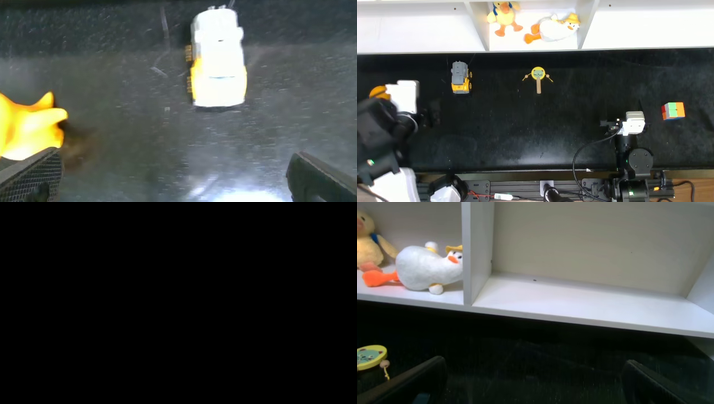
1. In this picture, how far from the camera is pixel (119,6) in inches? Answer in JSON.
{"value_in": 13.8}
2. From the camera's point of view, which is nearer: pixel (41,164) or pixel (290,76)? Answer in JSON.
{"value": "pixel (41,164)"}
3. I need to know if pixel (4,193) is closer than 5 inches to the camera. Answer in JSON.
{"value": true}
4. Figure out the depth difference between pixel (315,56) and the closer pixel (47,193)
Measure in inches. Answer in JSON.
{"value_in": 9.5}
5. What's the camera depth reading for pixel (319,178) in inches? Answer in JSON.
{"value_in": 3.3}
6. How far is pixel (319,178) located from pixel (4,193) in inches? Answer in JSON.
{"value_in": 3.9}
